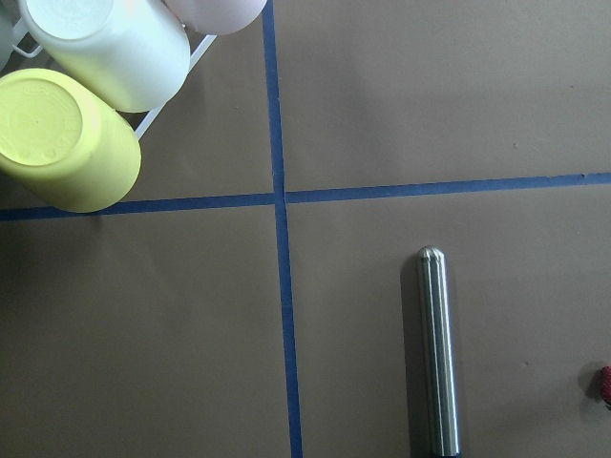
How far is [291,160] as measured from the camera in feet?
1.237

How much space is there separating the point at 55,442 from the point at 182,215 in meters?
0.222

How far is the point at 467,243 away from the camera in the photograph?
38.4 centimetres

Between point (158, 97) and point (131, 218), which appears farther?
point (131, 218)

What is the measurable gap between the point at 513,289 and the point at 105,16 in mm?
361

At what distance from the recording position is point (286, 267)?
0.379 meters

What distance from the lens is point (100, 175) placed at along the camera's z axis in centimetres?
25.0

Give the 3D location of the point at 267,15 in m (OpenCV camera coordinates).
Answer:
(-0.032, -0.181, 0.372)

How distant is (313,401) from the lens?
383 millimetres

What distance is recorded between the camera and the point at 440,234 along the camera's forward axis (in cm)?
38.3

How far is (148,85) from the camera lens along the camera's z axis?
0.886 ft

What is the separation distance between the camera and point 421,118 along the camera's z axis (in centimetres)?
38.0

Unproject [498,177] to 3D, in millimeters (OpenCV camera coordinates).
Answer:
(166, -46, 383)

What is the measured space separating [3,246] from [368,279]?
30.9cm

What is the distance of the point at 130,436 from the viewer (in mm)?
378

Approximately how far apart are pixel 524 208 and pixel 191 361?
0.315 metres

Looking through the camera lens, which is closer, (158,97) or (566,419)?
(158,97)

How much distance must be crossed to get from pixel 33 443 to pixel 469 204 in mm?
424

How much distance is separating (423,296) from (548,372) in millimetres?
135

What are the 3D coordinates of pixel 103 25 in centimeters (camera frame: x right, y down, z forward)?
(-10.0, -10.2, 21.9)
